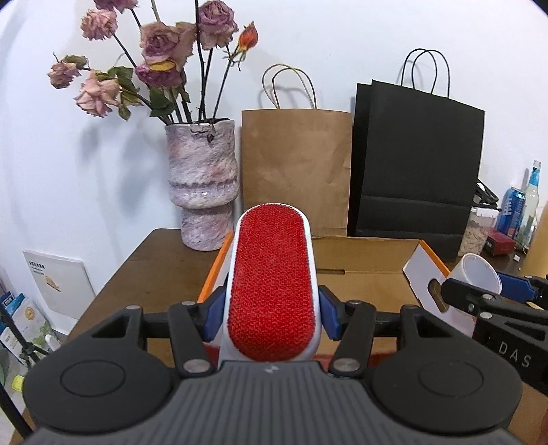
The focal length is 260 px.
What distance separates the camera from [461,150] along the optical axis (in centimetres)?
36.3

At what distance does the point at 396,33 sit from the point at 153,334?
0.610 meters

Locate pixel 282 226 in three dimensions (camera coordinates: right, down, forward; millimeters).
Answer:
(7, -1, 172)

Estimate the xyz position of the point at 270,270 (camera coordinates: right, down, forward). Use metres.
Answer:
(-0.001, 0.024, 0.143)

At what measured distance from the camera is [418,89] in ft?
1.381

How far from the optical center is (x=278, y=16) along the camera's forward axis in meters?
0.376

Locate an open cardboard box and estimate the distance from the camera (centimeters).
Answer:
(363,260), 41.8 centimeters

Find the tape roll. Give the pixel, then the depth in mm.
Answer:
[478,272], 155 mm

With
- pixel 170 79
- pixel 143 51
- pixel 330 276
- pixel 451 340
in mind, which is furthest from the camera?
pixel 330 276

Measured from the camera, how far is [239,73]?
436mm

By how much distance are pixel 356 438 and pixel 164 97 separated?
45.6cm

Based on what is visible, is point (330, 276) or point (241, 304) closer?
point (241, 304)

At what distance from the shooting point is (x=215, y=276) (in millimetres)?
303

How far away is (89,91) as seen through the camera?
0.816 feet

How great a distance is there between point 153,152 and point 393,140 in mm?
492

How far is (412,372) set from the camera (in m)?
0.051

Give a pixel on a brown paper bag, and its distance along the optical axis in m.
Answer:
(296, 168), 0.449 m

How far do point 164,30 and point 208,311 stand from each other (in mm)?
325

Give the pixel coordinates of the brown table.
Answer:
(151, 267)

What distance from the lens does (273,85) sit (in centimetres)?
43.8

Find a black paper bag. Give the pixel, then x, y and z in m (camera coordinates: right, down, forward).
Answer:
[416, 164], at (0.252, -0.112, 0.388)

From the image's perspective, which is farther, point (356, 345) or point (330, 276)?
point (330, 276)
